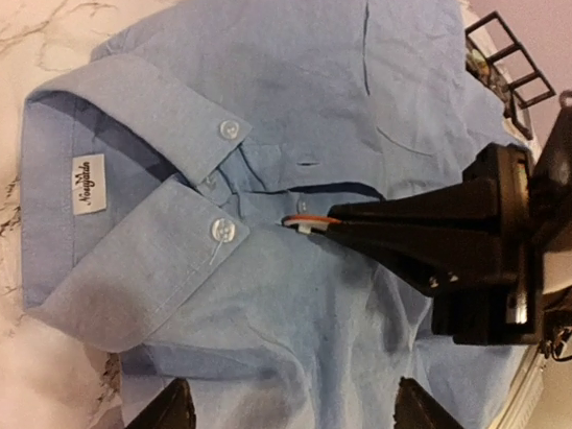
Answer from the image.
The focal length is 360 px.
Operator: Depth estimate for pixel column 183, row 323, please. Give it in centimetres.
Robot: 15.7
Operator: ok so pixel column 177, row 64 and pixel column 132, row 397, which one is further away from the camera in this shot
Robot: pixel column 177, row 64
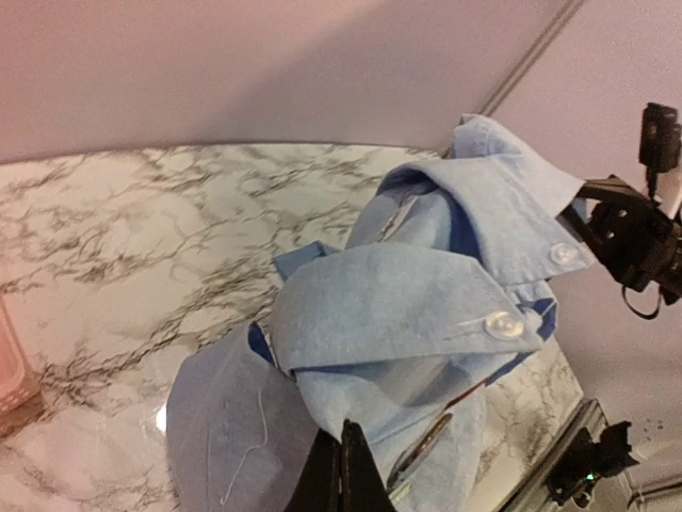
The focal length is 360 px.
Operator: Depth estimate for pixel column 366, row 302, please. Give it in centimetres.
Robot: 10.5
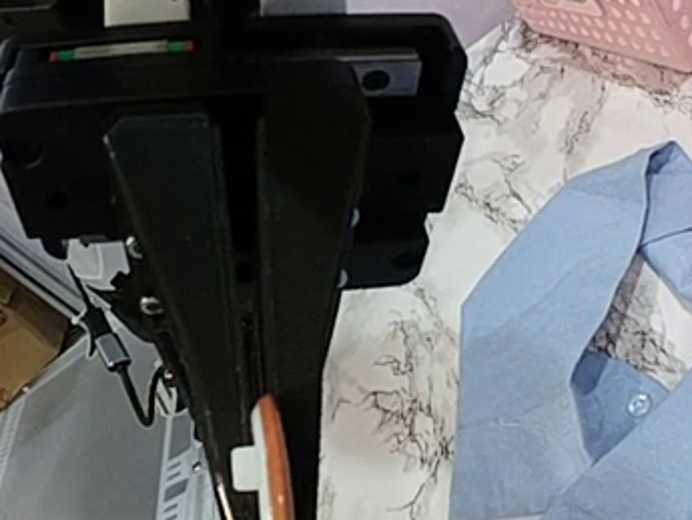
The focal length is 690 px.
Operator: Depth estimate for pixel column 374, row 95, please. Give it in centimetres.
Robot: 14.6
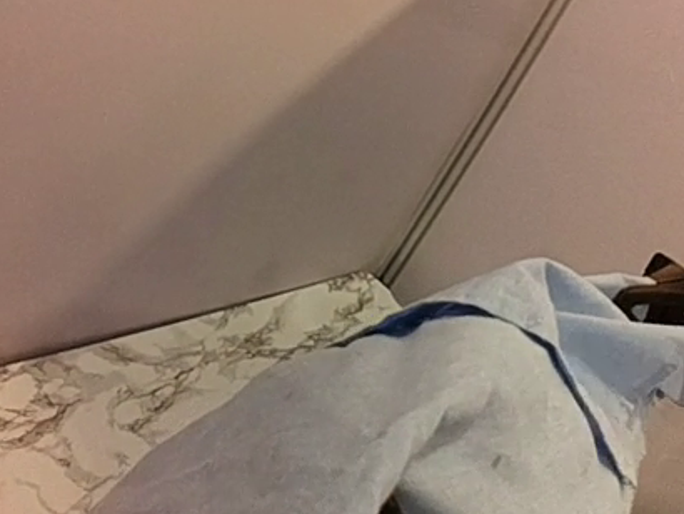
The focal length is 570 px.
Operator: Depth estimate for pixel column 474, row 234, please. Give it in centimetres.
Robot: 94.9
